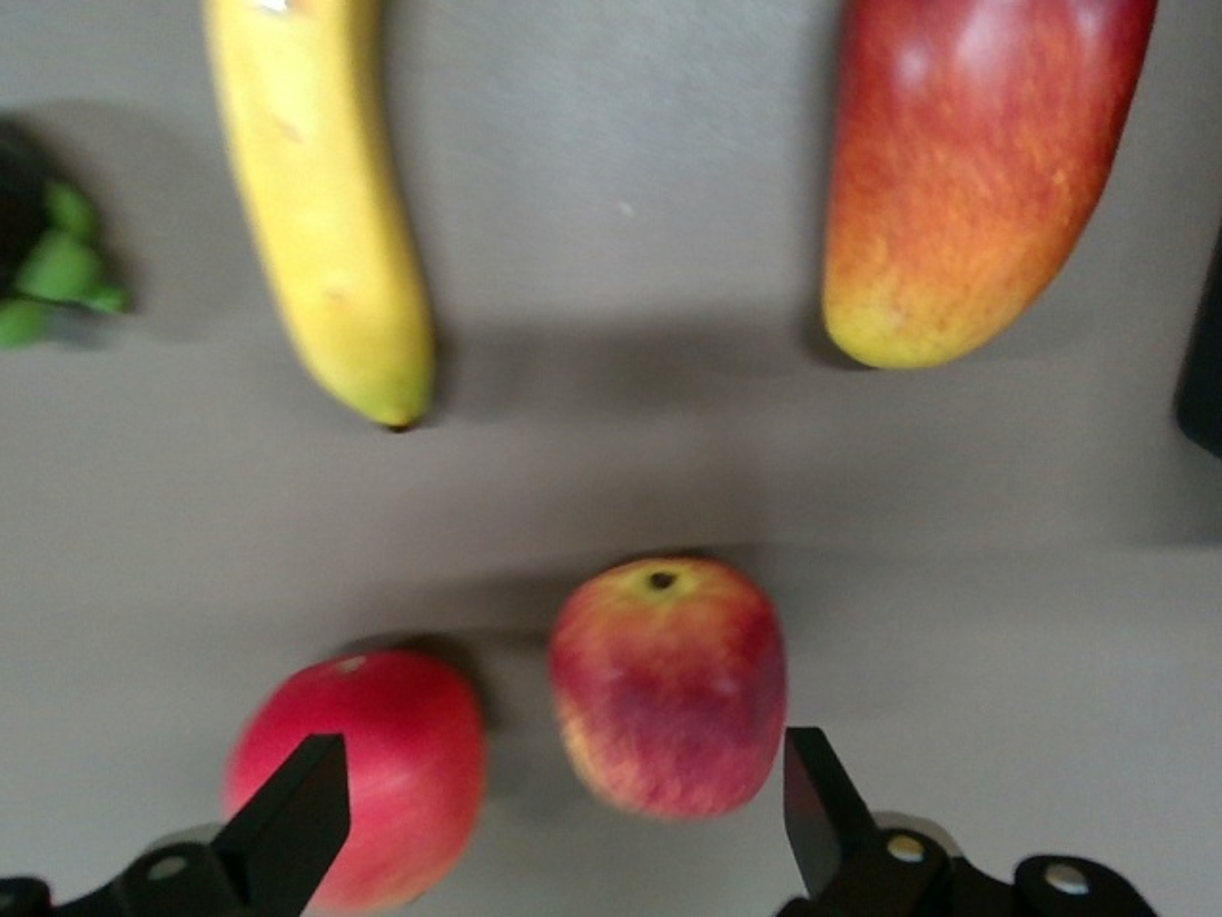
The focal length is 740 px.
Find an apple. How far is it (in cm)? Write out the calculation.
Pixel: (671, 684)
Edge pixels: (667, 556), (667, 818)
Span in pixels = 818 − 556 = 262 px
Actual span ≈ 7.4 cm
Depth = focal length × actual span ÷ span in pixels = 740 × 7.4 ÷ 262 = 20.9 cm
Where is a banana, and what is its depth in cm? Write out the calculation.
Pixel: (314, 191)
Edge pixels: (249, 222), (402, 198)
Span in pixels = √((402 − 249)² + (222 − 198)²) = 155 px
Actual span ≈ 3.8 cm
Depth = focal length × actual span ÷ span in pixels = 740 × 3.8 ÷ 155 = 18.1 cm
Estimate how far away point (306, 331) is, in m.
0.193
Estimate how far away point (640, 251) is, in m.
0.212
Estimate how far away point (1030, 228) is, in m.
0.158
